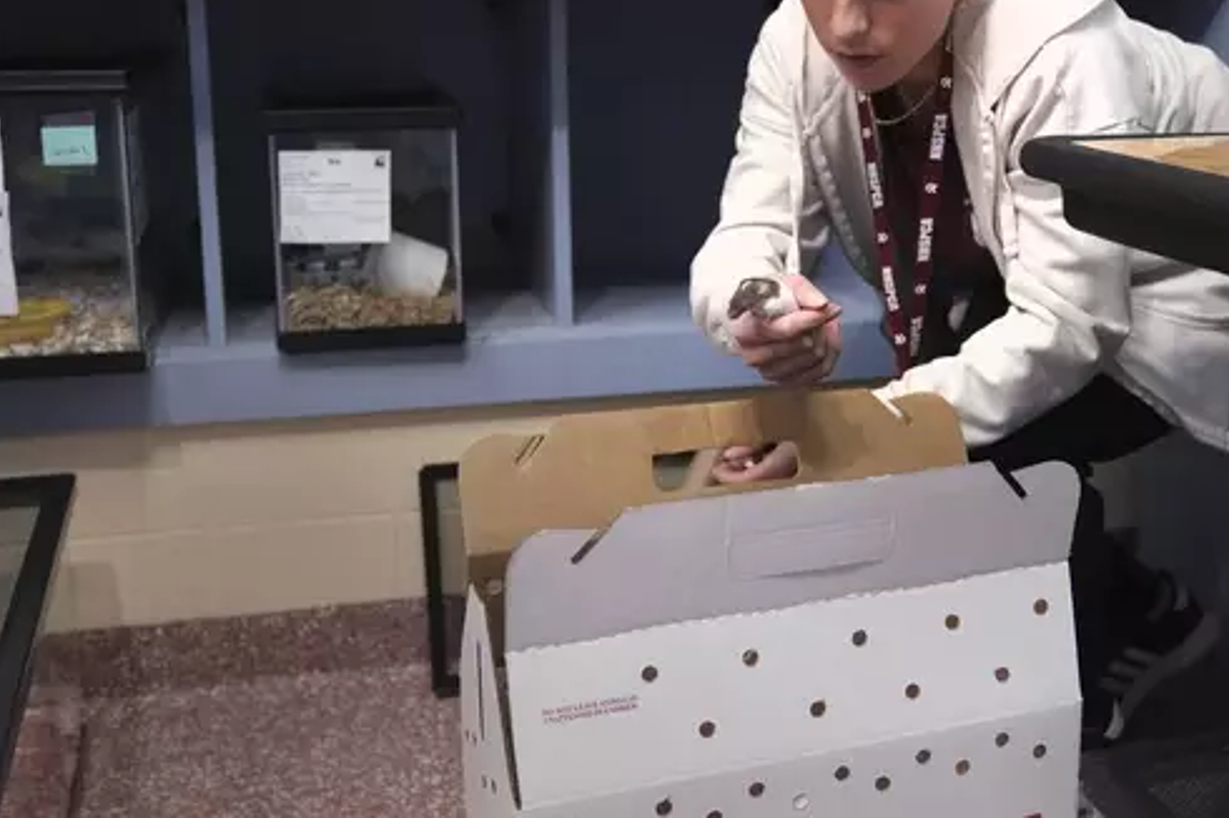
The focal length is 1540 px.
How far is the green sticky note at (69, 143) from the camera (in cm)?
147.4
